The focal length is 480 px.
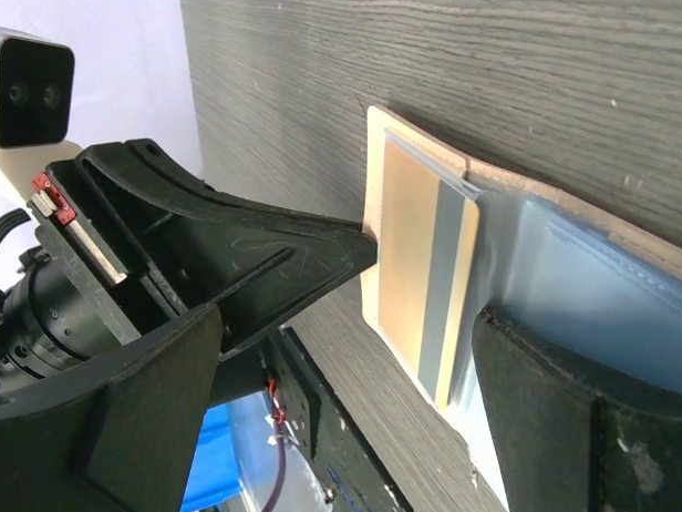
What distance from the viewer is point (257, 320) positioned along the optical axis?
0.205m

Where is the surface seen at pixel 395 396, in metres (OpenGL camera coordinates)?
(0.026, -0.067, -0.228)

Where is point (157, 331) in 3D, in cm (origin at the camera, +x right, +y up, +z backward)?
(-4.5, -1.9, -11.7)

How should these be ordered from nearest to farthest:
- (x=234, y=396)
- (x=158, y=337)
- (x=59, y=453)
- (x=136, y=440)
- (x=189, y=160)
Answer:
(x=59, y=453), (x=136, y=440), (x=158, y=337), (x=234, y=396), (x=189, y=160)

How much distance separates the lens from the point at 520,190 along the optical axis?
125 millimetres

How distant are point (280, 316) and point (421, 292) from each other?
6.2cm

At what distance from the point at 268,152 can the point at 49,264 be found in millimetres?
154

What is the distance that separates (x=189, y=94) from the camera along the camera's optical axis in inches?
22.09

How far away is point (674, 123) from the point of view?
0.090 m

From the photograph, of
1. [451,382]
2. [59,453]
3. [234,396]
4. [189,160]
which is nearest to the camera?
[59,453]

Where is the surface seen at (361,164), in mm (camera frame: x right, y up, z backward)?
(9, 39, -207)

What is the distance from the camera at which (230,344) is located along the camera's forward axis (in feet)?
0.661

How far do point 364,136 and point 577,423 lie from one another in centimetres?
14.7

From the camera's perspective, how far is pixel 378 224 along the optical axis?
0.626ft

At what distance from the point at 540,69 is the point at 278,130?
7.88 inches

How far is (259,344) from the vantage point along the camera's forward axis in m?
0.394

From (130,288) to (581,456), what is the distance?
170 millimetres

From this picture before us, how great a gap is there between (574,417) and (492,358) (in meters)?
0.047

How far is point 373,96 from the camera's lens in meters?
0.186

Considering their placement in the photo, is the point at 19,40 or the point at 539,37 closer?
the point at 539,37

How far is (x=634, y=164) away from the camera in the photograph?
0.323 feet

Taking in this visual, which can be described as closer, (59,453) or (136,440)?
(59,453)
